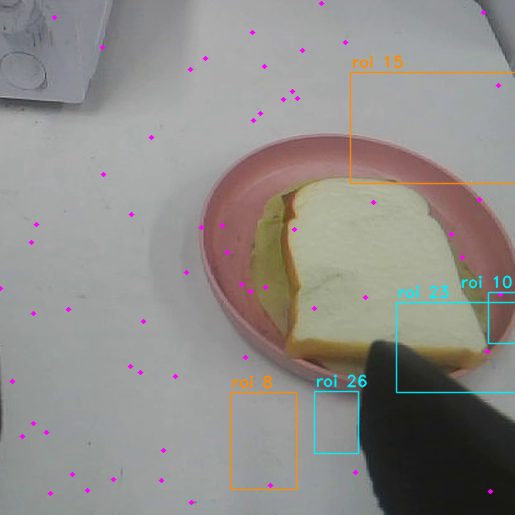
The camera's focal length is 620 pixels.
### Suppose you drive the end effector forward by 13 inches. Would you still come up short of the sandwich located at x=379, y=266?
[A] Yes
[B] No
B

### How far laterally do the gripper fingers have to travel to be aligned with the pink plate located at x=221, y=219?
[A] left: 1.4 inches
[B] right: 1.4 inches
B

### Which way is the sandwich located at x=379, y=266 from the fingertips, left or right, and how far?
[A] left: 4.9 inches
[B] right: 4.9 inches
B

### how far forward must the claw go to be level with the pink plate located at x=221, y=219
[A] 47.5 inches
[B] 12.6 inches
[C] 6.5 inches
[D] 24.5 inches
B

